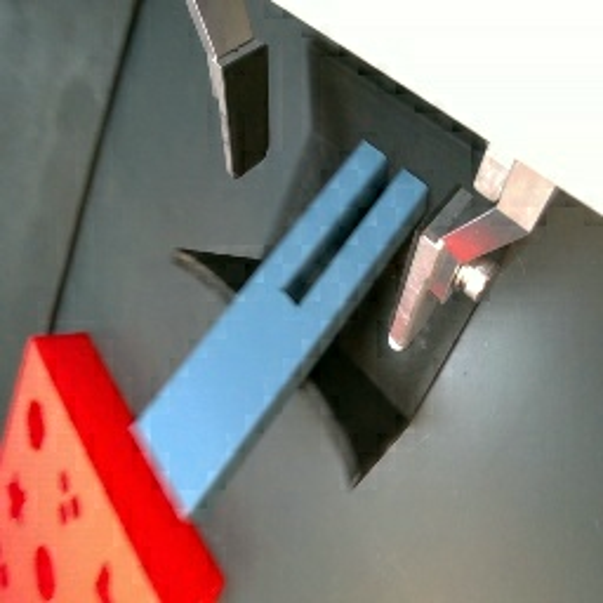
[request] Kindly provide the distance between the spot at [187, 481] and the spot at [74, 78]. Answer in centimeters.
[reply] It comes to 30.9 cm.
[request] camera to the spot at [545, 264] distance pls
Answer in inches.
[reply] Its depth is about 6.6 in.
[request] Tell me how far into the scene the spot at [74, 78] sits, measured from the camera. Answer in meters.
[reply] Depth: 0.322 m.
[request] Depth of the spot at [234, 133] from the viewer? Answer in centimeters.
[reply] It's about 14.0 cm away.
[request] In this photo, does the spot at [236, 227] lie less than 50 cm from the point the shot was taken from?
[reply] Yes.
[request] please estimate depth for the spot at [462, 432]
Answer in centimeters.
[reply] I'd say 18.6 cm.
